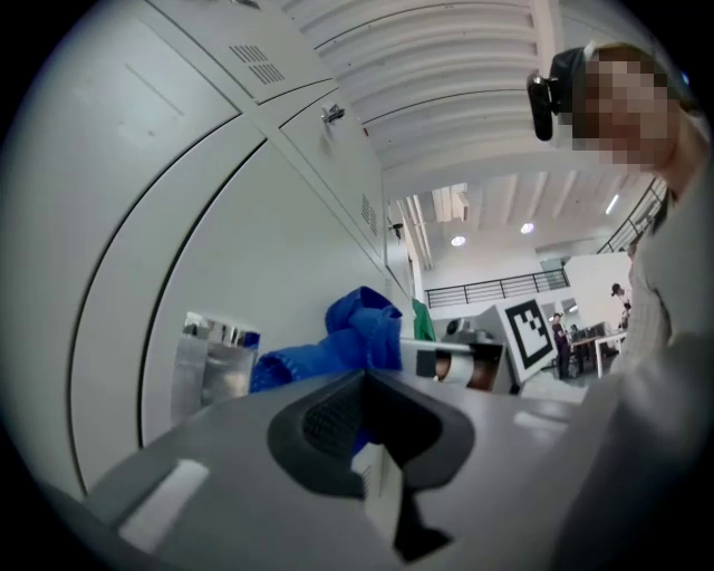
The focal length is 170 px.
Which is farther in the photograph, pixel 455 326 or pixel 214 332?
pixel 455 326

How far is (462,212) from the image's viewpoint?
13.305ft

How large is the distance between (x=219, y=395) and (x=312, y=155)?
0.233m

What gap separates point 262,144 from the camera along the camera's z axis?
4.02 inches

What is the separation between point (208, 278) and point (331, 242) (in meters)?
0.128

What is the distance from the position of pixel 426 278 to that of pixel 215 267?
6824 mm

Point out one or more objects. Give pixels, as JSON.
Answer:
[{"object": "blue cloth", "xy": [336, 340]}]

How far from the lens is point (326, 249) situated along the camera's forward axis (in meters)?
0.168

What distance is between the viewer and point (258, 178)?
0.100 m

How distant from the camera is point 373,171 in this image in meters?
0.408

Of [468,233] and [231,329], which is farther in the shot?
[468,233]

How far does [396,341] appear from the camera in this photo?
10.4 cm

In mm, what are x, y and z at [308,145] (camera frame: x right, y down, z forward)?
(-59, -164, 159)

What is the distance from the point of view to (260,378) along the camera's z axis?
0.082 metres

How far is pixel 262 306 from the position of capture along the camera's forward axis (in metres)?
0.096

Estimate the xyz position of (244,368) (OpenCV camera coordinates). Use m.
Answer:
(-0.064, 0.047, 0.078)

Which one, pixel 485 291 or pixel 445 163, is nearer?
pixel 445 163
